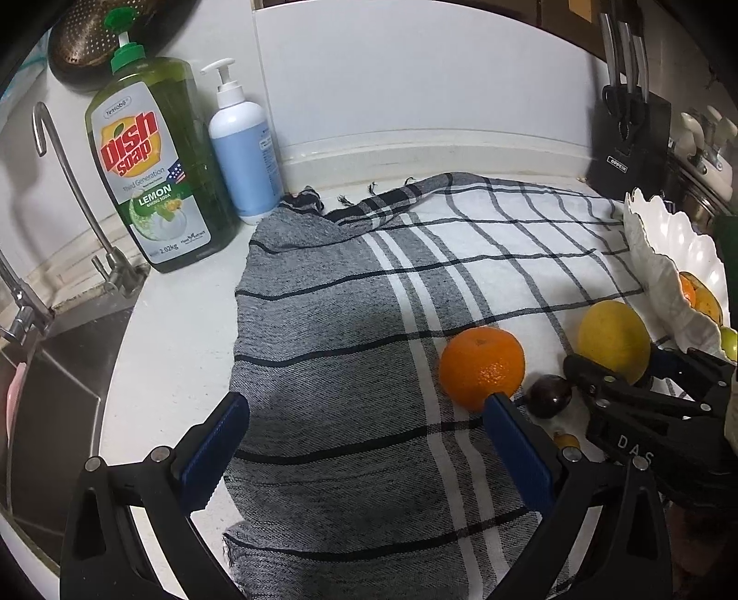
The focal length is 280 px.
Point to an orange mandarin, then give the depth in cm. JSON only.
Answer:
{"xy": [481, 367], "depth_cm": 12.7}

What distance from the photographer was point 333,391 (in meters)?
0.162

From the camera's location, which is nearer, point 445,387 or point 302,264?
point 445,387

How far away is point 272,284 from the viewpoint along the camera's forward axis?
0.716 feet

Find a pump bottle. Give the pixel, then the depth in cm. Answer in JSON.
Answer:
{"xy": [245, 153], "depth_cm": 22.2}

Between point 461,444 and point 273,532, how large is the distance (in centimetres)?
11.0

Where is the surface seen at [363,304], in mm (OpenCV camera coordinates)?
(-2, -6, 204)

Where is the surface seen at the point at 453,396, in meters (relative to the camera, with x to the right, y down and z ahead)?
(0.044, 0.042, 0.135)

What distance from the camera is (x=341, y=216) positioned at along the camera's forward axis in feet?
0.841

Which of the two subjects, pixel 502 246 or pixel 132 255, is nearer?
pixel 502 246

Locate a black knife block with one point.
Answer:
(630,134)

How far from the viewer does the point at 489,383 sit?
0.409 ft

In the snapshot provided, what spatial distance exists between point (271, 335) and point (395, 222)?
16.1cm

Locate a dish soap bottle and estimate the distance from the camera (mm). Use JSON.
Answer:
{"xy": [152, 176], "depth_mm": 173}

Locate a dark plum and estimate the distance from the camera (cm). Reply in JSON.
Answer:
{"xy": [549, 396], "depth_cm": 12.8}

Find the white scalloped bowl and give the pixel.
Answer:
[660, 259]

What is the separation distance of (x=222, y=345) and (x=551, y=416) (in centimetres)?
22.6

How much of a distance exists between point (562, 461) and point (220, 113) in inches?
12.97

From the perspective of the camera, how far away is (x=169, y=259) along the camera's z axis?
0.240 m

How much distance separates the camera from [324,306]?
0.202 metres

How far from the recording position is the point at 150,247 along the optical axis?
0.221 meters

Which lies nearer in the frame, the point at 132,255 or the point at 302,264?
the point at 302,264

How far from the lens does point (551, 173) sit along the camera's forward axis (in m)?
0.352
